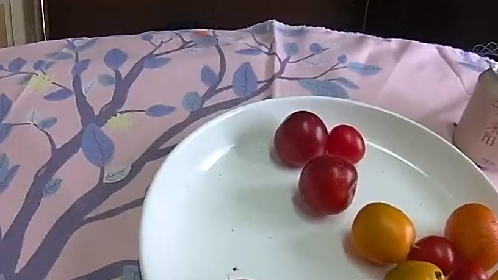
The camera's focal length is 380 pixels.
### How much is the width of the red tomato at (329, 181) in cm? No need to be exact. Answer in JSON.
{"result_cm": 4}

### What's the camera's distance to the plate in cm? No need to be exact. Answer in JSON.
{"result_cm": 24}

